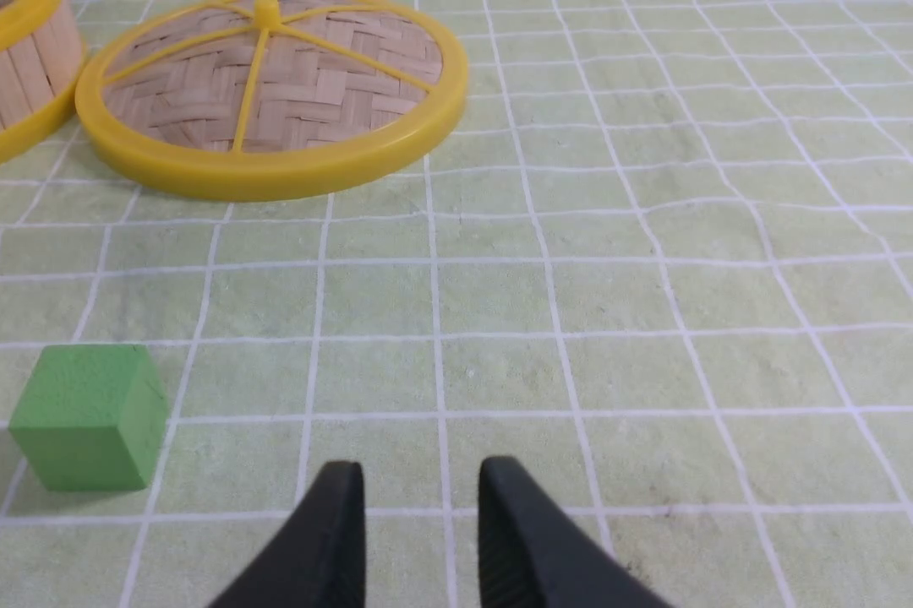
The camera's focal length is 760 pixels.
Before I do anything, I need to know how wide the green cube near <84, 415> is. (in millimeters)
Approx. 52 mm
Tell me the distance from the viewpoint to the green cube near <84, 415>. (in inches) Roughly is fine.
Approx. 9 in
